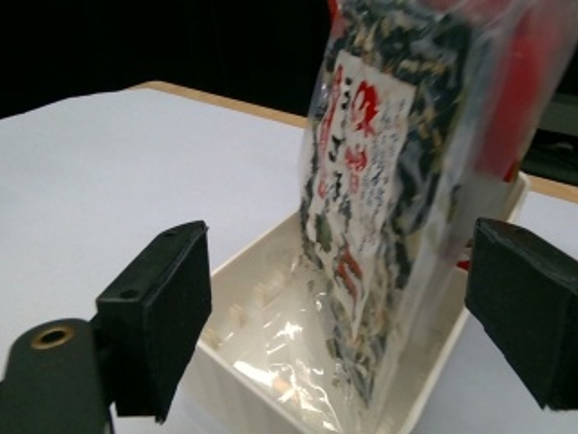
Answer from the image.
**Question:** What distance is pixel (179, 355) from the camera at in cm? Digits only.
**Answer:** 7.9

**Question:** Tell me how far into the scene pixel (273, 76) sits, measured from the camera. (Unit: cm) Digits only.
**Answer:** 171.4

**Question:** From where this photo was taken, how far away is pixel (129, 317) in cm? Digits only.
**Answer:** 6.6

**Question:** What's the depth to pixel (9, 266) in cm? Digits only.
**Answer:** 33.9

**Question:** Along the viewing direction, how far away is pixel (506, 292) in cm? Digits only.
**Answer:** 8.1

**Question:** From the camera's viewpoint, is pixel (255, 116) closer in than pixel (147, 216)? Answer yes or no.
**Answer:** No.

